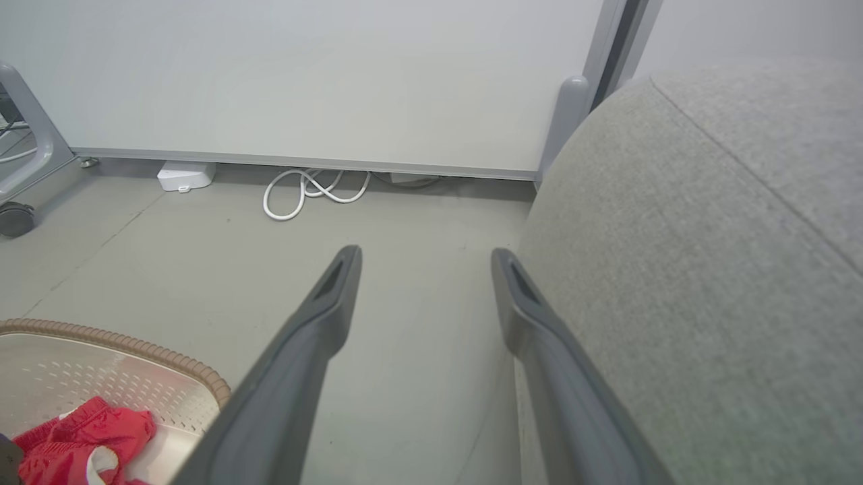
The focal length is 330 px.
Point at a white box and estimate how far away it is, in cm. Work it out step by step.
Position in the image: (185, 177)
Opposite edges: (157, 176), (212, 178)
Apparent span = √((212 − 157)² + (178 − 176)²) = 55 px
Real span ≈ 10.4 cm
Depth = focal length × real span / apparent span = 330 × 10.4 / 55 = 62.4 cm
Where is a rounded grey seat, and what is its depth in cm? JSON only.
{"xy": [707, 269], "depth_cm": 10.6}
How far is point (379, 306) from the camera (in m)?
0.472
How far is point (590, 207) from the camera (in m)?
0.181
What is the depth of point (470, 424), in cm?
36.0
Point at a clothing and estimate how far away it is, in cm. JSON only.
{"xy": [74, 438], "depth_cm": 27.3}
